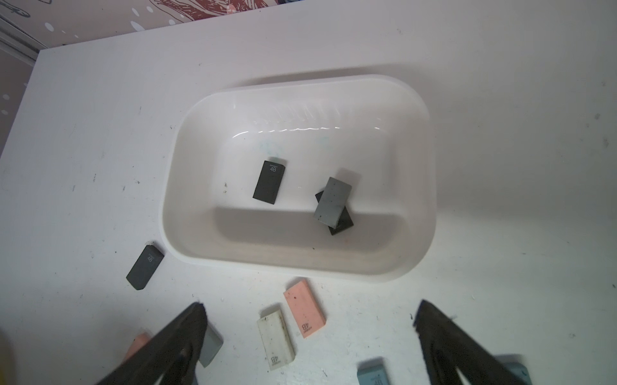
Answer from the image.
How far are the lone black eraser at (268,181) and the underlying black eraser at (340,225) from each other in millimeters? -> 94mm
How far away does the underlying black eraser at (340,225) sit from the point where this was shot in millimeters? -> 224mm
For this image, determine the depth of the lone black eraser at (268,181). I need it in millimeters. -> 250mm
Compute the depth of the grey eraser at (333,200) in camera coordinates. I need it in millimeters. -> 220mm
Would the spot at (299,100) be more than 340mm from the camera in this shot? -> no
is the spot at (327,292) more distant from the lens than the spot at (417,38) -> no
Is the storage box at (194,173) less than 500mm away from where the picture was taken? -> yes
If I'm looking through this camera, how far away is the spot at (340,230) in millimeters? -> 224mm
